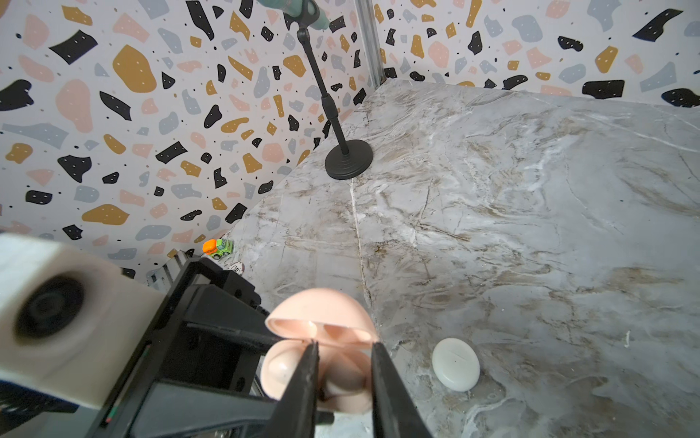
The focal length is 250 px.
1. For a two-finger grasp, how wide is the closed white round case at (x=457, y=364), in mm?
My estimate is 50 millimetres.
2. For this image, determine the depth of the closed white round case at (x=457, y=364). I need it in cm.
Maybe 27 centimetres.
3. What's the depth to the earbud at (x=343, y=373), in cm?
Its depth is about 9 centimetres.
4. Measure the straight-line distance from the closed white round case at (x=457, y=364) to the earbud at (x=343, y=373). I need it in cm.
Close to 24 centimetres.
